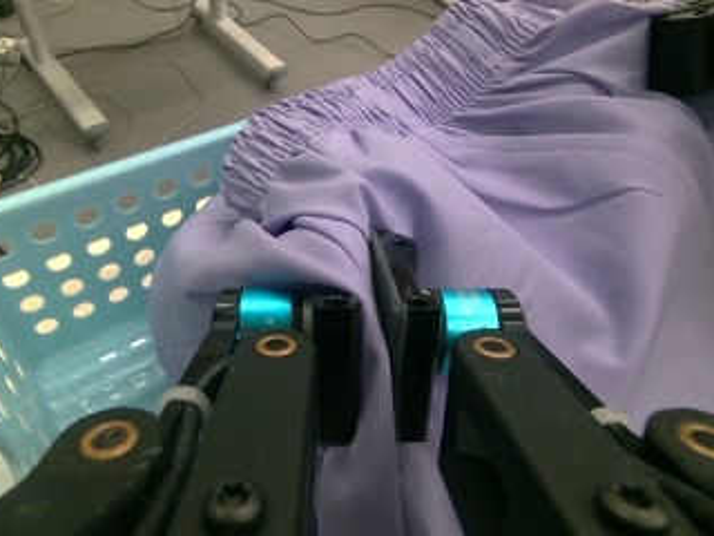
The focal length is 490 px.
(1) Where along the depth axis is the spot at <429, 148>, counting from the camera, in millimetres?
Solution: 156 mm
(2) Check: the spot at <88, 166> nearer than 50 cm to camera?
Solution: no
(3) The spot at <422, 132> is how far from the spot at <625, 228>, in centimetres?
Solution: 6.7 cm
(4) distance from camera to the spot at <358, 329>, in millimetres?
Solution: 86 mm
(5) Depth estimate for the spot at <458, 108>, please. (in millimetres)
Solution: 171 mm
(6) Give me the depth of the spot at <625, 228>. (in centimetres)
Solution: 13.7 cm
